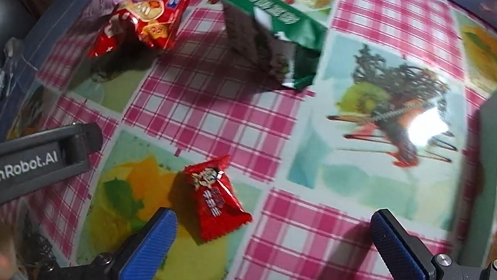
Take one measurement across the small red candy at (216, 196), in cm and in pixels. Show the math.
Physical span ≈ 4.0 cm
Opposite edges: (206, 161), (228, 233)
Apparent span = √((228 - 206)² + (233 - 161)²) = 75 px
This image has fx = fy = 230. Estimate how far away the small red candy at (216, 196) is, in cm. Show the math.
Distance from the camera = focal length · physical span / apparent span = 230 · 4.0 / 75 = 12.3 cm
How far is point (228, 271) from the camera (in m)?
0.111
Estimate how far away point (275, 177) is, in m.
0.128
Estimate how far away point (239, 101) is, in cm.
14.6
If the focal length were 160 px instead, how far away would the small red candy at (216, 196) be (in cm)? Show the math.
Distance from the camera = focal length · physical span / apparent span = 160 · 4.0 / 75 = 8.5 cm
